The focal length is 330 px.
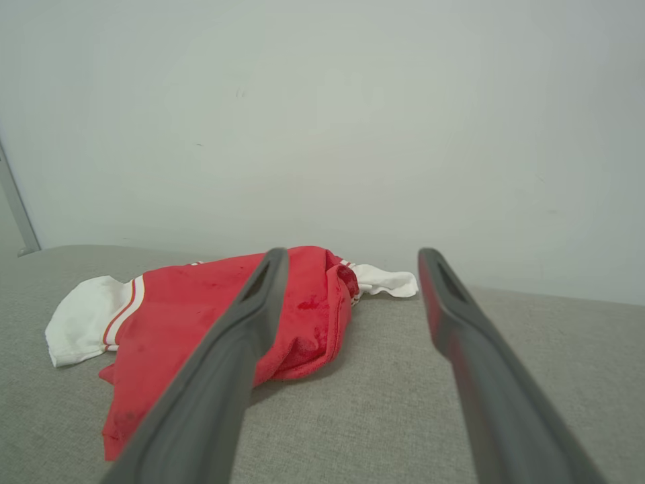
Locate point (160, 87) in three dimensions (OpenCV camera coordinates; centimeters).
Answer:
(-31.2, -29.8, 64.4)

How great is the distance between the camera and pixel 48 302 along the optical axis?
0.422 m

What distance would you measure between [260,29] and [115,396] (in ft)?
1.839

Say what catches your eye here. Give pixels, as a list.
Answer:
- garment (204, 316)

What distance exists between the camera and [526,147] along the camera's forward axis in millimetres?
477

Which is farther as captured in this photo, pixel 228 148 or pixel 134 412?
pixel 228 148

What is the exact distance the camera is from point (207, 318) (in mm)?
307

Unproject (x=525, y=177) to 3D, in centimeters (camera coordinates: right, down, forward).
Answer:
(32.4, -10.3, 49.2)

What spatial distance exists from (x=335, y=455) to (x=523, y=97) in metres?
0.520

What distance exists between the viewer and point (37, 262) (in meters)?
0.563

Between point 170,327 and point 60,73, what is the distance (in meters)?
0.727

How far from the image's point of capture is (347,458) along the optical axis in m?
0.220

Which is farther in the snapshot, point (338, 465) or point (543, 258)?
point (543, 258)

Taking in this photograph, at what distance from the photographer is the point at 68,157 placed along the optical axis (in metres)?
0.784

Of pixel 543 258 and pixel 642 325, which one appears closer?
pixel 642 325

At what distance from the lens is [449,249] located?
1.870 feet

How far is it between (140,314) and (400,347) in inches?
10.24

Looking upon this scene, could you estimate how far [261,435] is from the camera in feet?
0.787
